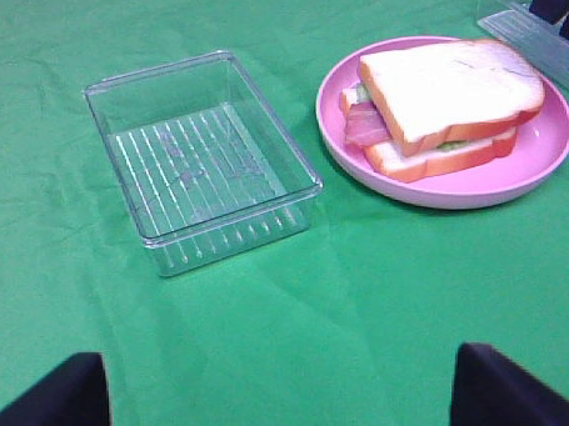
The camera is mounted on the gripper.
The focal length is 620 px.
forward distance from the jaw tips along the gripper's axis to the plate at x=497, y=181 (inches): 15
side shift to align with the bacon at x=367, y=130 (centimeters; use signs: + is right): +8
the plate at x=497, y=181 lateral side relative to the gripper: right
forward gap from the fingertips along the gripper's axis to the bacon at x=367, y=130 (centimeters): 40
